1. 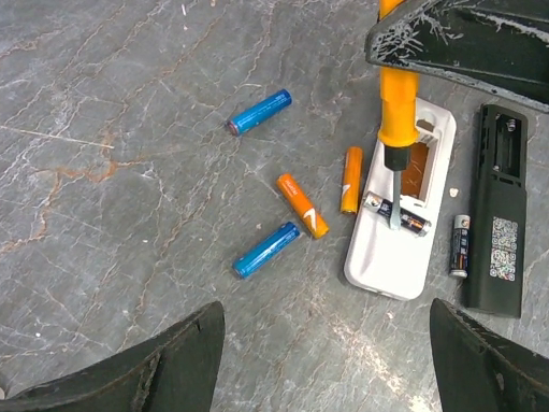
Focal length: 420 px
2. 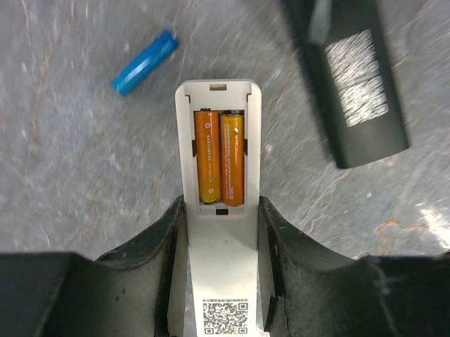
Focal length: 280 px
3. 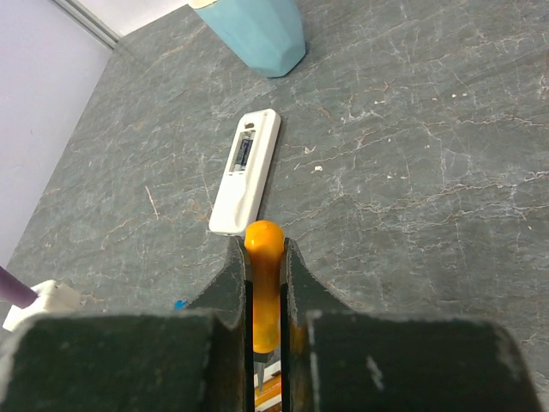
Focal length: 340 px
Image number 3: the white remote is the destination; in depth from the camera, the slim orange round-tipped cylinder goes farther
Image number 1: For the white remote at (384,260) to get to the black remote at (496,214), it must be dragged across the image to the right.
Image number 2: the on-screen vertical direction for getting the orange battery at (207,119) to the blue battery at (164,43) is up
